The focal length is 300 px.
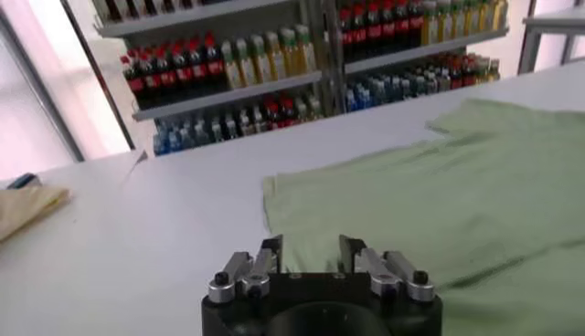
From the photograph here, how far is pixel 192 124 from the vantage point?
4.972ft

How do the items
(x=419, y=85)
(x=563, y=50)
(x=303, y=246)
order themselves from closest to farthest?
(x=303, y=246)
(x=419, y=85)
(x=563, y=50)

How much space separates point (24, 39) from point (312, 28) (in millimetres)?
1723

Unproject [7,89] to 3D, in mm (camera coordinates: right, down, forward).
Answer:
(-1702, -495, 1789)

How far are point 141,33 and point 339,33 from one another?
1.000 m

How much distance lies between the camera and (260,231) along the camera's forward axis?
0.400m

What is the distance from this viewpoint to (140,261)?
0.388 metres

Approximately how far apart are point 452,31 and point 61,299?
174.8 cm

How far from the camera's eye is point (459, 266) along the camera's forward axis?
297 millimetres

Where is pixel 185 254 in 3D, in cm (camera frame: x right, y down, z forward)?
(-13.8, 10.4, 38.6)

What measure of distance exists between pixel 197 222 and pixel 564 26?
62.57 inches

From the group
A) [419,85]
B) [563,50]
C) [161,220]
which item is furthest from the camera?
[563,50]

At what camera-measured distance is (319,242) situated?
0.354m

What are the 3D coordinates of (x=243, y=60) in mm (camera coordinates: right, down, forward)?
(-221, -505, 1355)

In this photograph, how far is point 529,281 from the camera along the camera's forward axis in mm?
270

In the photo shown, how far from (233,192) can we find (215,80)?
3.397 feet

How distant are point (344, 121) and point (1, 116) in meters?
2.246

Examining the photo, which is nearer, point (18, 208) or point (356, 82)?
point (18, 208)

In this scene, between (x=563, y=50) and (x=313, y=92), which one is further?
(x=563, y=50)

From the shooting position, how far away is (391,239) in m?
0.340

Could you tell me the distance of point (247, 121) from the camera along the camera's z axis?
4.833ft

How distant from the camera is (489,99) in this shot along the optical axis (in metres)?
0.623
